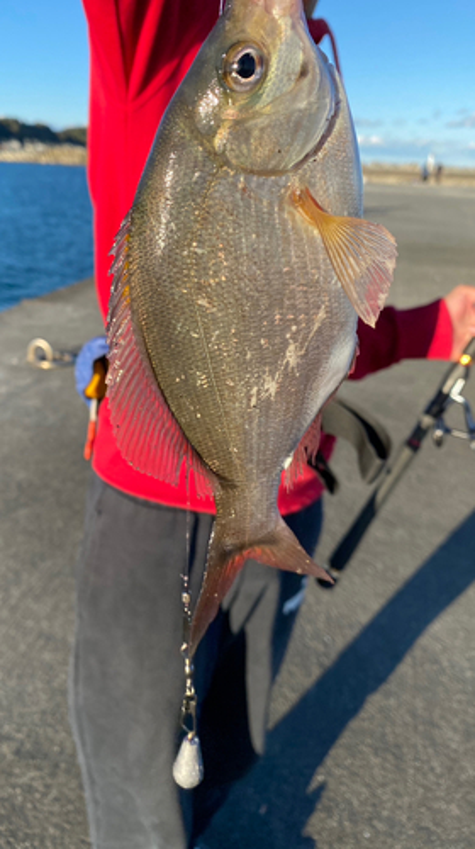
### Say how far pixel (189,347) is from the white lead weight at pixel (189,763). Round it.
17 centimetres

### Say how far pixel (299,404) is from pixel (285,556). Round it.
6 centimetres

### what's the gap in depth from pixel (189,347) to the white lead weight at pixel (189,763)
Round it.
6 centimetres

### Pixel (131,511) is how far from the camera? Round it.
28 centimetres

